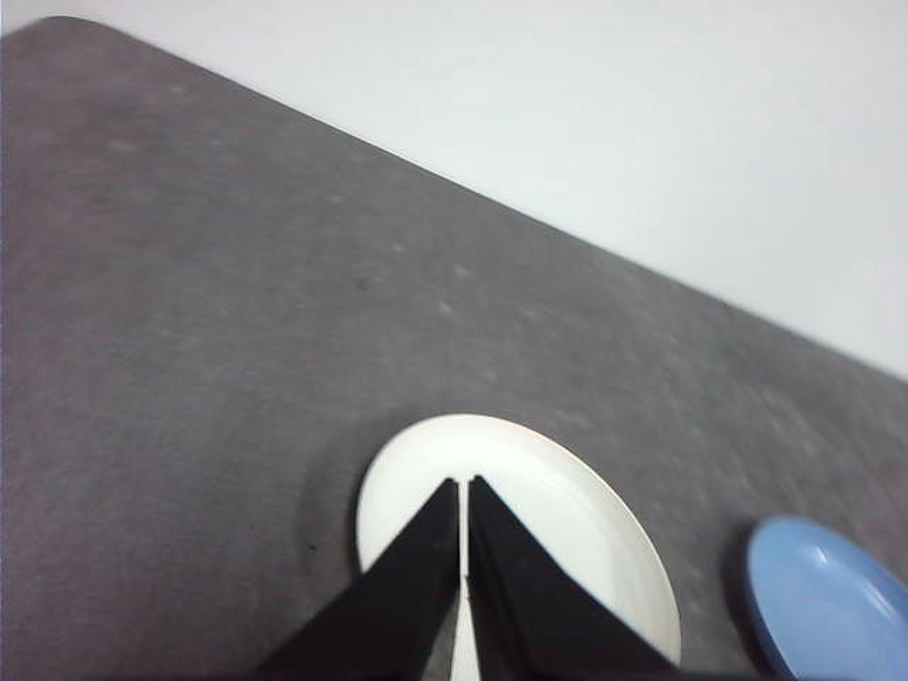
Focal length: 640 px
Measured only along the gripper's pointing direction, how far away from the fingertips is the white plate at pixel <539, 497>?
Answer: 26.1cm.
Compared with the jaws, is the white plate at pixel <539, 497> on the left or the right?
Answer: Right.
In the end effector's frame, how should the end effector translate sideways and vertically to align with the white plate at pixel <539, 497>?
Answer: 4.9cm right, then 17.7cm down.
